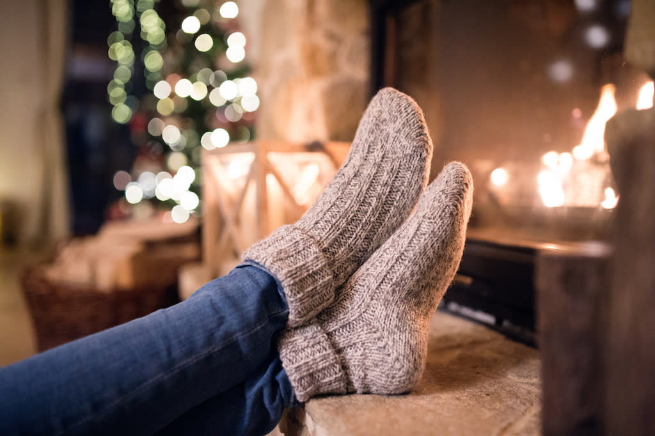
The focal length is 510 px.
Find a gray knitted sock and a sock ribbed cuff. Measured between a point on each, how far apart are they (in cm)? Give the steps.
Gray knitted sock: pixel (386, 303), depth ~ 52.5 cm
Sock ribbed cuff: pixel (297, 271), depth ~ 49.9 cm
Gap across the image ~ 9.7 cm
Depth gap = 52.5 - 49.9 = 2.6 cm
Distance = sqrt(gap across the image**2 + depth gap**2) = sqrt(9.7**2 + 2.6**2) = 10.0 cm
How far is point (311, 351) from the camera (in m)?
0.502
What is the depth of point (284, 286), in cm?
49.0
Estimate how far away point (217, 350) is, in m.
0.461
